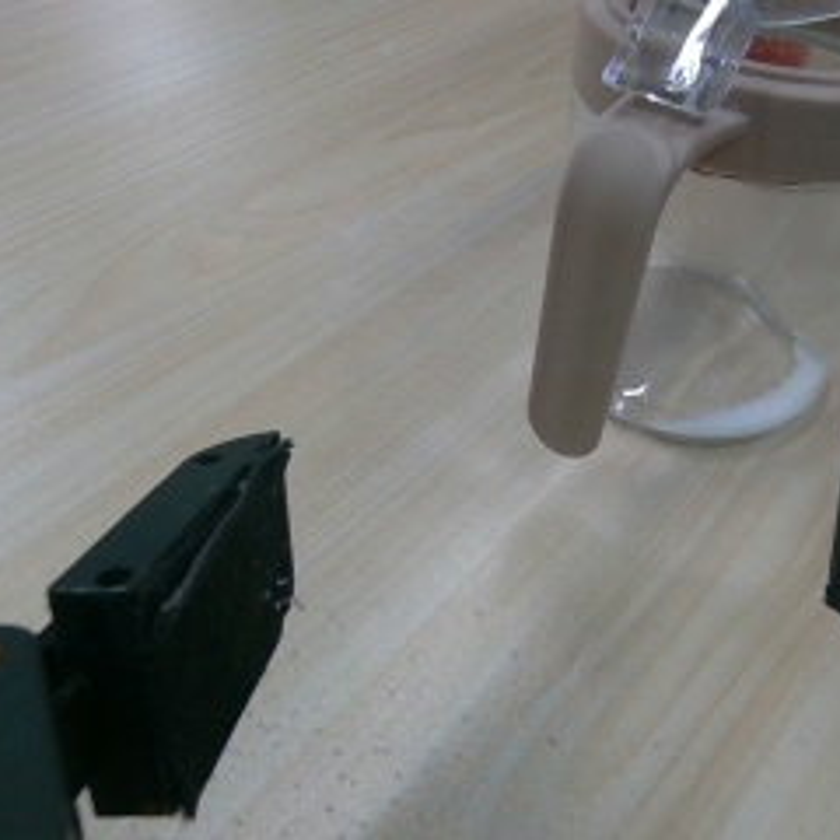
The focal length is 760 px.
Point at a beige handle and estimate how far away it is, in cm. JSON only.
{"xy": [642, 148], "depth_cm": 12.3}
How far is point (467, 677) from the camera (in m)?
0.15
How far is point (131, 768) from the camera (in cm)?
6.9
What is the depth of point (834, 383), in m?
0.22
